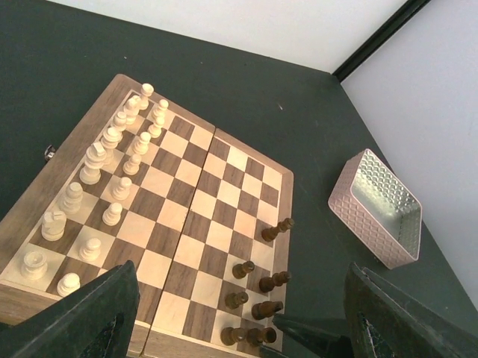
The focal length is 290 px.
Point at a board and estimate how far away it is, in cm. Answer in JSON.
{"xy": [199, 204], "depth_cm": 34.1}
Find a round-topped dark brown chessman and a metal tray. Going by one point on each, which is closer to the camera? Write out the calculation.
Round-topped dark brown chessman: pixel (269, 234), depth: about 36.1 cm
Metal tray: pixel (369, 199), depth: about 60.9 cm
Comparison: 36.1 < 60.9
Answer: round-topped dark brown chessman
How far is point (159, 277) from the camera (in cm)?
27.6
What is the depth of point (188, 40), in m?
0.534
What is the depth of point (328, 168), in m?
0.574
